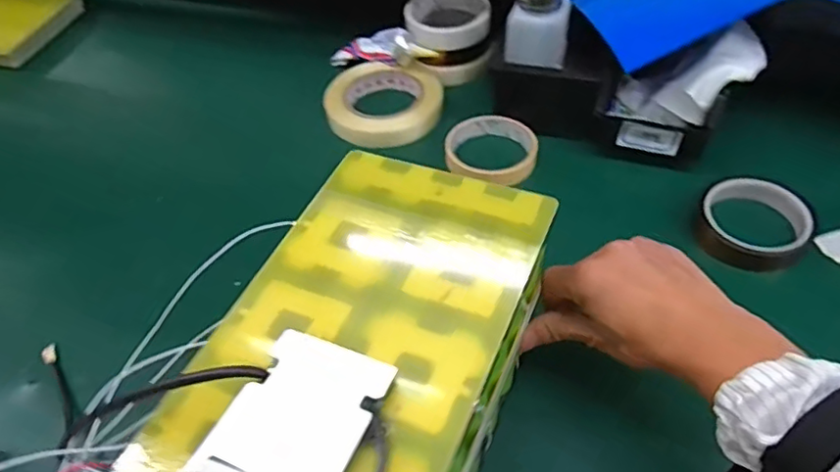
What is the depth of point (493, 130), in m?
0.567
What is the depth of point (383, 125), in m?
0.627
